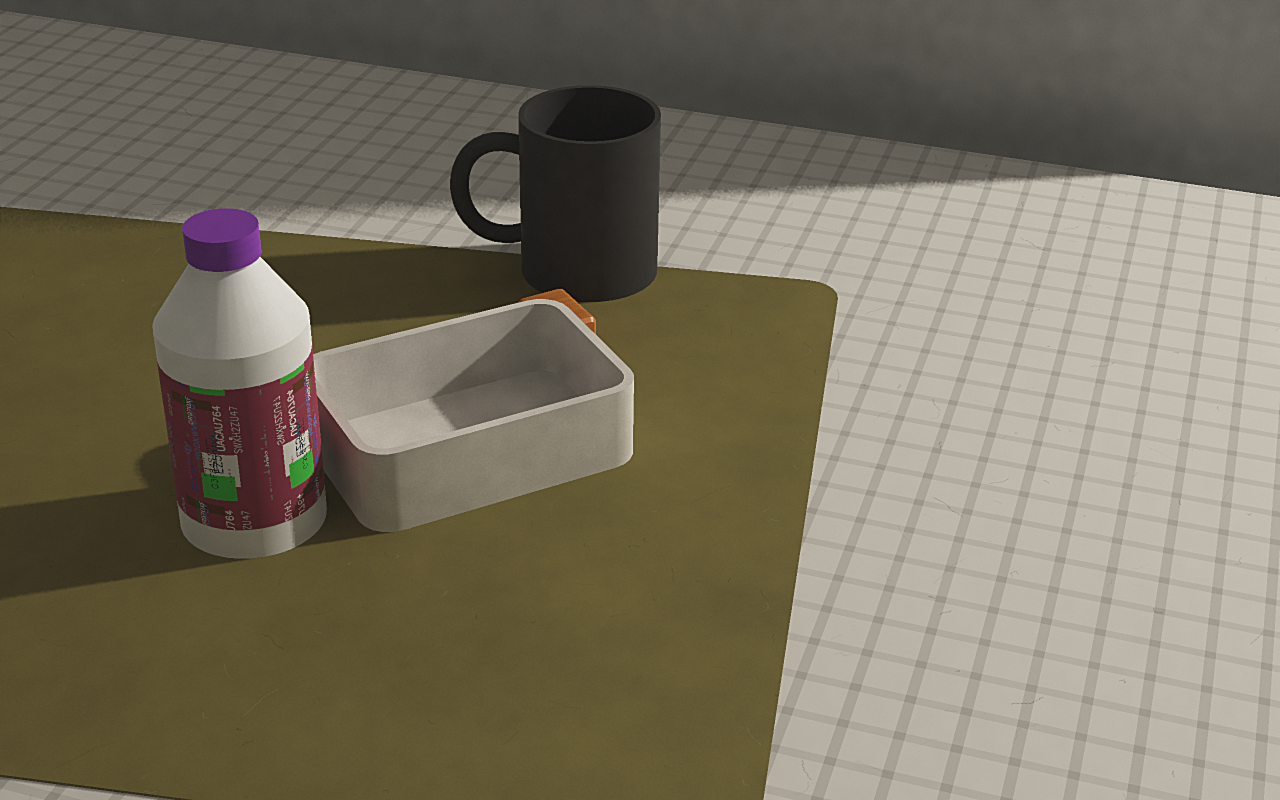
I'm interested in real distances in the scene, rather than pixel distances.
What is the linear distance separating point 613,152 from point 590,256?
5.9cm

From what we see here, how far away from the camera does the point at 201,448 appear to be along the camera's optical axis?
2.556ft

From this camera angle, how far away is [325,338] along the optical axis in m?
0.962

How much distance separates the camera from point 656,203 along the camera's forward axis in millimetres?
996

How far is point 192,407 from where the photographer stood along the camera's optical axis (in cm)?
76.9

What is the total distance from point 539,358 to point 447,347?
2.03 inches

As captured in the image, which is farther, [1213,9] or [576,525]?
[1213,9]

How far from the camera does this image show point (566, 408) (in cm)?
83.7

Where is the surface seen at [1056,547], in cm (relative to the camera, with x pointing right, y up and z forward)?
(18.1, -6.4, 82.5)

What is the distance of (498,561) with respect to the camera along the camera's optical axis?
80.8cm

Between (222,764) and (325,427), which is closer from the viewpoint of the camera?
(222,764)

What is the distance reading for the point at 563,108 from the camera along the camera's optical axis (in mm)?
1011

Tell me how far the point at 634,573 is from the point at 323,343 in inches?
9.60

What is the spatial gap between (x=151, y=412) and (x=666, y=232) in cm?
31.5

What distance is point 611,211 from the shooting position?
971 mm

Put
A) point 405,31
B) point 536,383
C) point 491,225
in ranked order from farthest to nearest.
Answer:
point 405,31
point 491,225
point 536,383

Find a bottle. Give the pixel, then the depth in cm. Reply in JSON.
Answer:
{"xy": [239, 395], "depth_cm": 76.4}

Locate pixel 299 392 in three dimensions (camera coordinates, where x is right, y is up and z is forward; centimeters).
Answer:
(-14.1, 0.3, 78.2)
